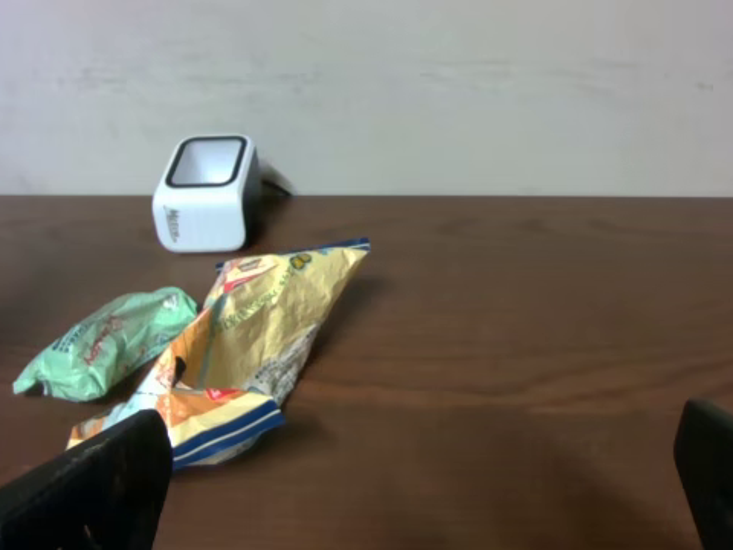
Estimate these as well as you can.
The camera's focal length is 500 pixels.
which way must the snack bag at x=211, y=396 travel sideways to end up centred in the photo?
right
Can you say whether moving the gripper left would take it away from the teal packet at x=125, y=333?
no
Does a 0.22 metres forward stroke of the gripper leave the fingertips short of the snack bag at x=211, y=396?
no
